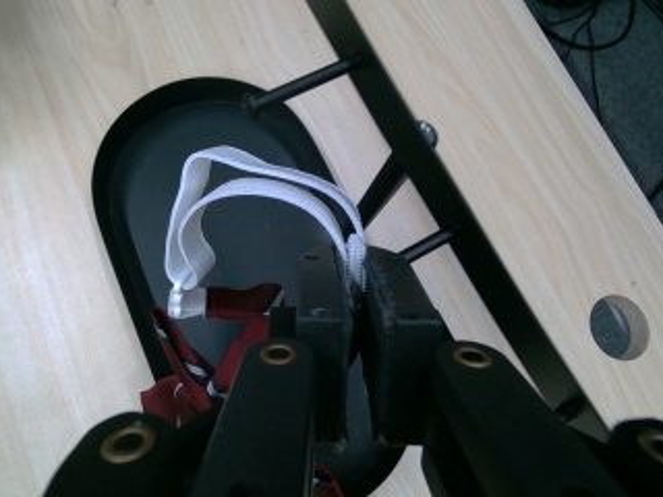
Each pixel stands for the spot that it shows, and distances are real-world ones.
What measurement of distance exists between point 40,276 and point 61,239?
0.094 ft

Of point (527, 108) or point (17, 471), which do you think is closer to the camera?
point (17, 471)

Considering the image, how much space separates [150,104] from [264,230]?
0.122 meters

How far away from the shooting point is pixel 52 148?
0.315 m

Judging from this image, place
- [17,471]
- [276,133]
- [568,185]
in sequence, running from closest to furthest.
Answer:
[17,471], [276,133], [568,185]

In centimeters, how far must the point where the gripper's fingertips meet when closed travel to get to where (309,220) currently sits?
22.0

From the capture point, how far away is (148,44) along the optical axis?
34.8 centimetres

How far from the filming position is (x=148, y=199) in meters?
0.316

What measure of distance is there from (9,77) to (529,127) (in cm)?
41.6

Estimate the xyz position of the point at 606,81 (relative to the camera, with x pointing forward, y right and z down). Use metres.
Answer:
(1.297, 0.763, -0.466)

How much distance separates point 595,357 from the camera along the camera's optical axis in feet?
1.147

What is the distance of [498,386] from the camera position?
6.4cm

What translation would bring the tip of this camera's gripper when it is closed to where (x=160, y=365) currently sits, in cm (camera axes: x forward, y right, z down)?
(17.6, -11.4, 7.0)

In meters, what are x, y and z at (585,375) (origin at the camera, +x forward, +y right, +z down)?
(0.344, 0.188, 0.095)

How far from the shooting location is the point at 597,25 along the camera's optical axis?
1337mm

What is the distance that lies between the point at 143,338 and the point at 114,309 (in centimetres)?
3.0

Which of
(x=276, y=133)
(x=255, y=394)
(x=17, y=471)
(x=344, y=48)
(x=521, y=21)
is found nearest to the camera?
(x=255, y=394)

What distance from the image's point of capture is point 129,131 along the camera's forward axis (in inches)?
12.54

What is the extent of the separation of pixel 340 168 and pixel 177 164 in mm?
123

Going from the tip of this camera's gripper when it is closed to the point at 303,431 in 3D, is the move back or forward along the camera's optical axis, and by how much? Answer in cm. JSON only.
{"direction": "back", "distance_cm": 5.7}

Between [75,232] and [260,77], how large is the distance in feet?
0.600

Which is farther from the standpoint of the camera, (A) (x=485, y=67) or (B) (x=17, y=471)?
(A) (x=485, y=67)

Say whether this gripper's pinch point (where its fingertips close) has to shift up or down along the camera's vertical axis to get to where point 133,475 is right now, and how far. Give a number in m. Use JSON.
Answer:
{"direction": "down", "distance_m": 0.019}

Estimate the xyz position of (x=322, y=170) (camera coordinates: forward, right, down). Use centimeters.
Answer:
(32.2, -0.7, -5.5)

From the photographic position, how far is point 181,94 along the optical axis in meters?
0.322

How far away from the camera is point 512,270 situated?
0.355 m
